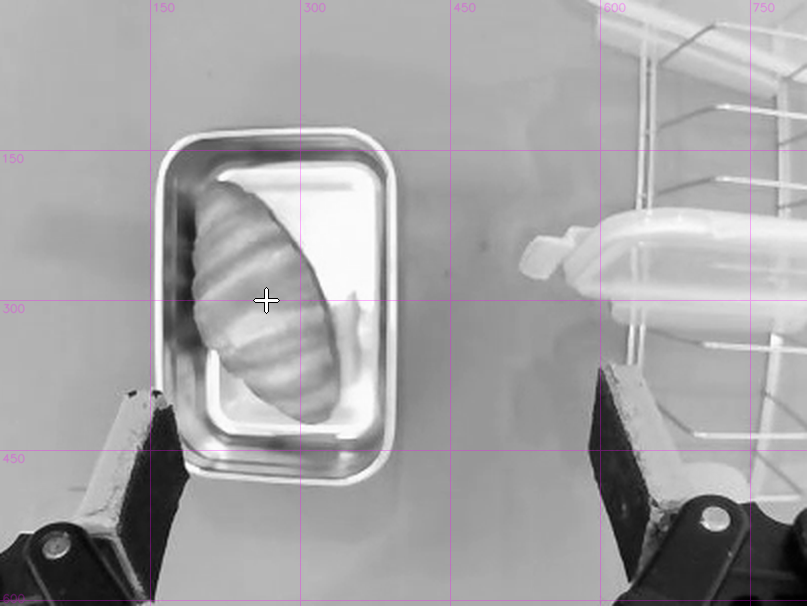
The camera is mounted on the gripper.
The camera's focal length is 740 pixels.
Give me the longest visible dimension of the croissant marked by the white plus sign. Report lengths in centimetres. I'd put the croissant marked by the white plus sign at 13.2 cm.
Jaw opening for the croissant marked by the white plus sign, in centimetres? It's about 7.0 cm across.
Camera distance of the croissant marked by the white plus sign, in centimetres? Maybe 38.2 cm.
